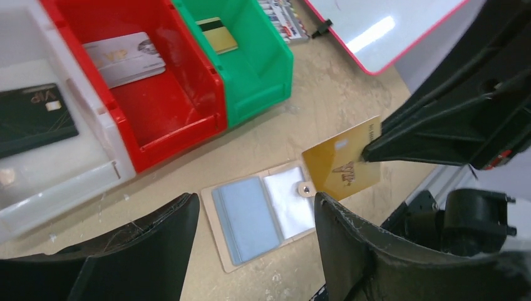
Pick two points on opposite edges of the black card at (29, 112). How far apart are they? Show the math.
Real size ≈ 6.4 cm
Edges: (22, 88), (39, 146)
Size in pixels = √((39 − 22)² + (146 − 88)²) = 60 px
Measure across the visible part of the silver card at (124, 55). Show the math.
Real size ≈ 6.0 cm
Edges: (118, 36), (132, 81)
Size in pixels = √((132 − 118)² + (81 − 36)²) = 47 px
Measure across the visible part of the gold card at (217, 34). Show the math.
Real size ≈ 5.9 cm
Edges: (207, 19), (228, 51)
Size in pixels = √((228 − 207)² + (51 − 19)²) = 38 px
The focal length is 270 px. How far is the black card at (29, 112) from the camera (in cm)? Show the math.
Depth = focal length × real size / size in pixels = 270 × 6.4 / 60 = 28.8 cm
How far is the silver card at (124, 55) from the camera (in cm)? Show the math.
Depth = focal length × real size / size in pixels = 270 × 6.0 / 47 = 34.5 cm
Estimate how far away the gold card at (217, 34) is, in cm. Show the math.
Depth = focal length × real size / size in pixels = 270 × 5.9 / 38 = 41.9 cm
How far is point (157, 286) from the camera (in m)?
0.092
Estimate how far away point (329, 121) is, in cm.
47.6
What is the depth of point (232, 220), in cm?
32.6
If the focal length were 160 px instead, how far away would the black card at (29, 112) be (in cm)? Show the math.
Depth = focal length × real size / size in pixels = 160 × 6.4 / 60 = 17.1 cm
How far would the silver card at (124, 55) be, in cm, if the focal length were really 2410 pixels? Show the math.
Depth = focal length × real size / size in pixels = 2410 × 6.0 / 47 = 307.7 cm
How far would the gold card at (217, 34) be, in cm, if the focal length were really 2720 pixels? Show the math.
Depth = focal length × real size / size in pixels = 2720 × 5.9 / 38 = 422.3 cm
